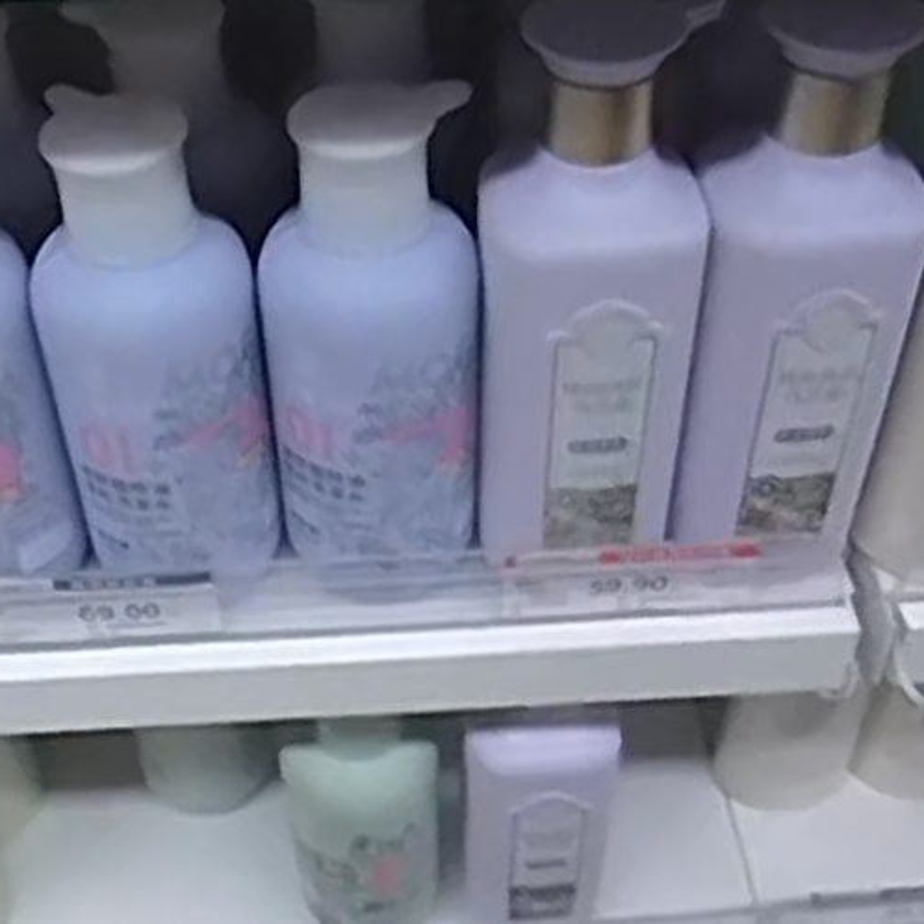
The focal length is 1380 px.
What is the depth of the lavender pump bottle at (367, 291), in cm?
50.4
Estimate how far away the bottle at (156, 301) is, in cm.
51.0
